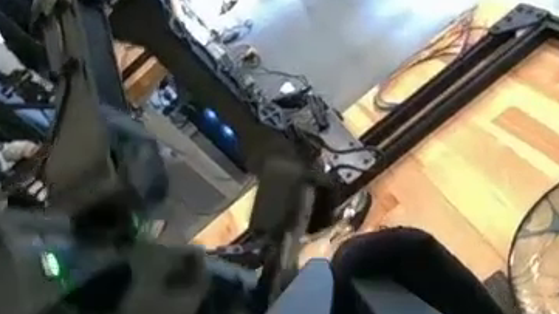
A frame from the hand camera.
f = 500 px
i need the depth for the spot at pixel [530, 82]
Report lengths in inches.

approx. 24.8 inches

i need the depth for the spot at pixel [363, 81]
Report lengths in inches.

approx. 94.4 inches

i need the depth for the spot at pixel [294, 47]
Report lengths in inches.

approx. 124.6 inches

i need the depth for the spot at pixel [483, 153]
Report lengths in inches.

approx. 23.7 inches

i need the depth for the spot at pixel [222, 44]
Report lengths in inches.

approx. 151.1 inches

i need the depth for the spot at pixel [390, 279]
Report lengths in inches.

approx. 3.6 inches

